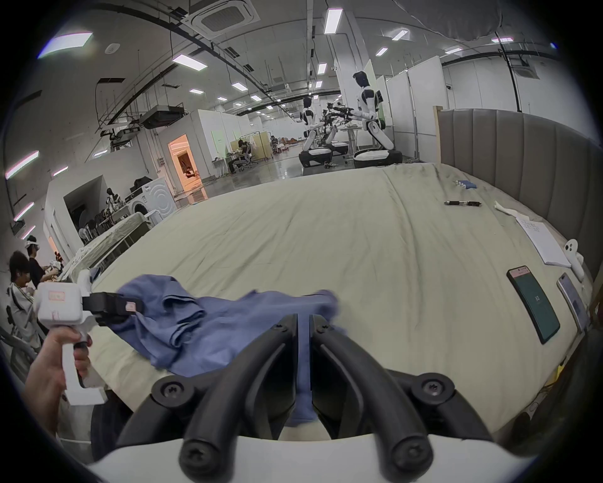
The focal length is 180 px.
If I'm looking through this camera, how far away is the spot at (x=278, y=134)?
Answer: Approximately 265.2 in.
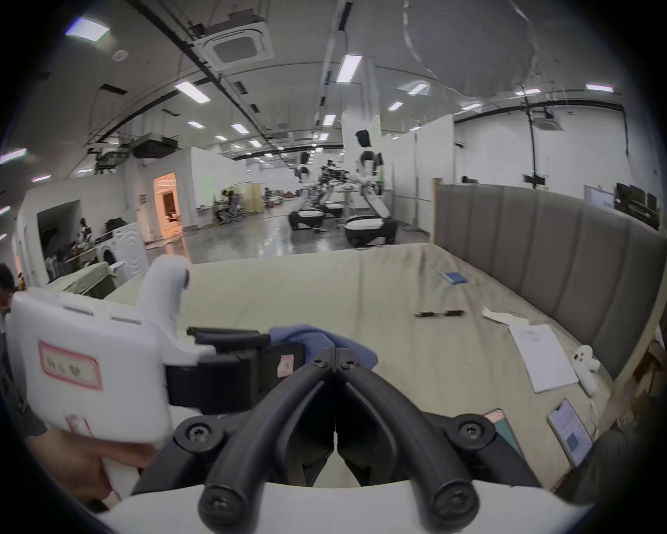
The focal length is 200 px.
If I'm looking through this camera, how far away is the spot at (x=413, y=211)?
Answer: Approximately 129.4 in.
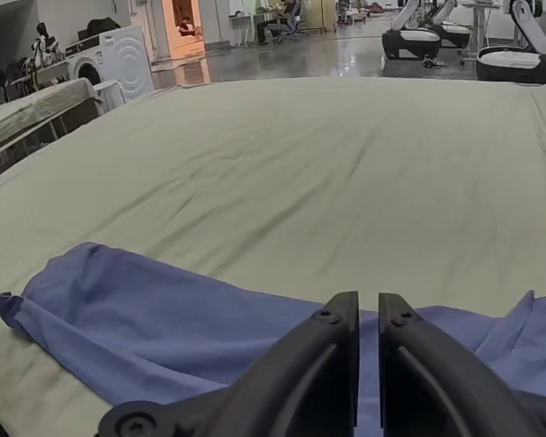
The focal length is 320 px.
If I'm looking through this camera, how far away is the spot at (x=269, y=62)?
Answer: Approximately 175.4 in.
